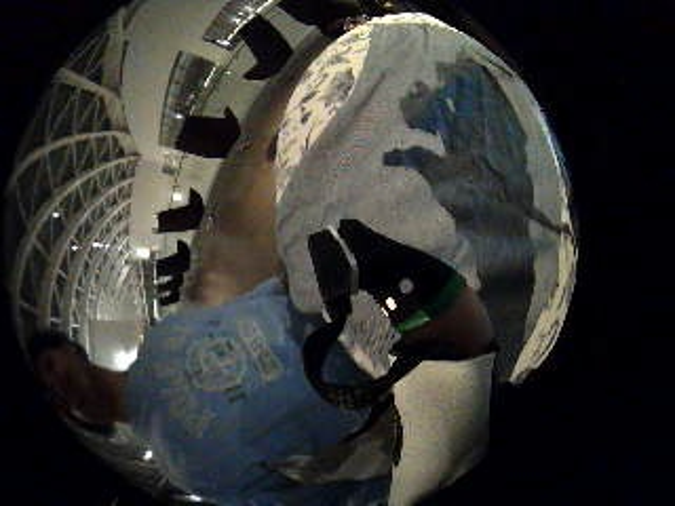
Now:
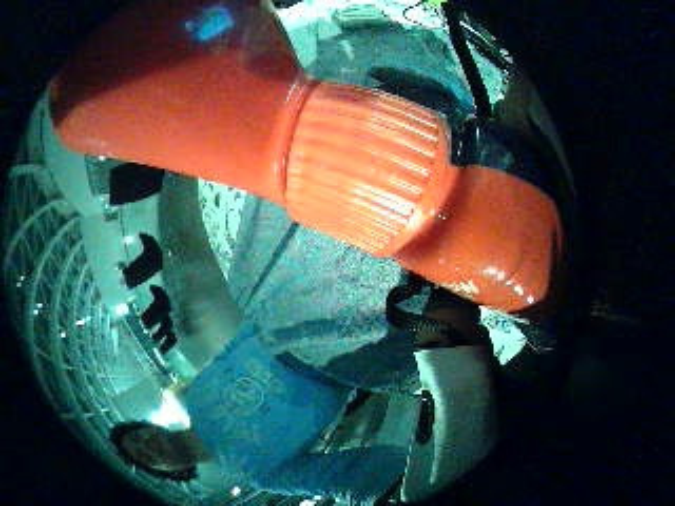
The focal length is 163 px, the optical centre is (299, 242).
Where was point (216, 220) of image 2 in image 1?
[296, 135]
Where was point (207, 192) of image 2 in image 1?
[296, 114]
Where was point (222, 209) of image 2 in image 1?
[310, 124]
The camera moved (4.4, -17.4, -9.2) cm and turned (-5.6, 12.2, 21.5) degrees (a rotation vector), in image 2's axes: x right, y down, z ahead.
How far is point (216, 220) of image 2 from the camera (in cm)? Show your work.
In image 1: (296, 135)
Lens distortion: too large to triangulate
Depth by eye: about 36.3 cm
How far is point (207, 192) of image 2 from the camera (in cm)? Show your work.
In image 1: (296, 114)
Lens distortion: too large to triangulate
Depth by eye: about 36.9 cm
